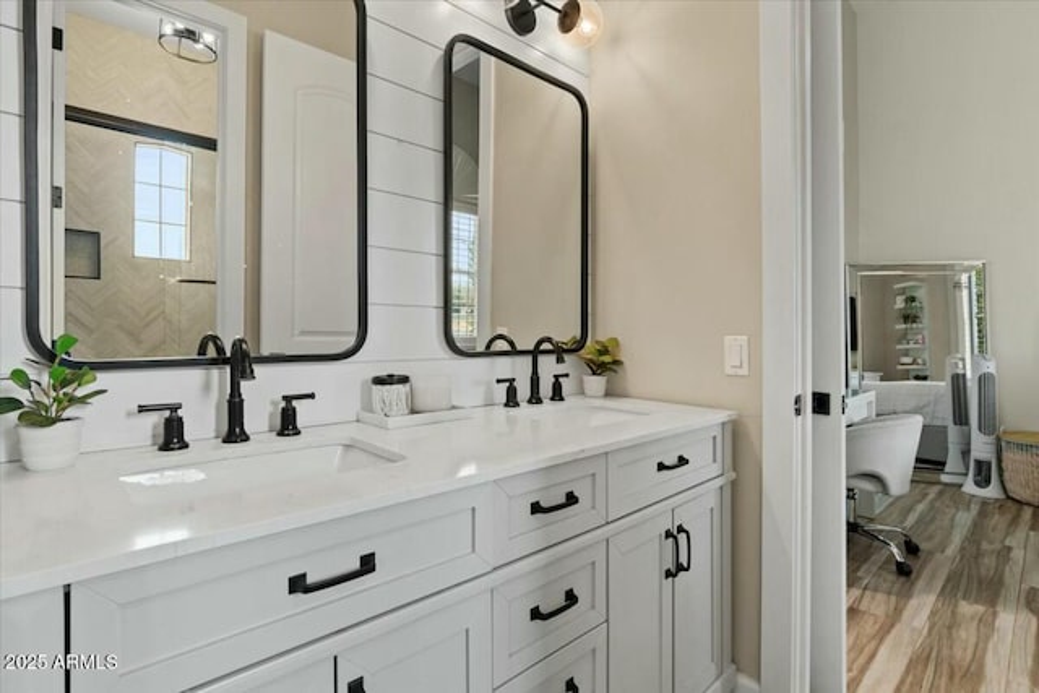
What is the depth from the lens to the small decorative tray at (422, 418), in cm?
145.6
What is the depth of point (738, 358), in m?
1.74
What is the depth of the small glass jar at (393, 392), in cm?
147.4
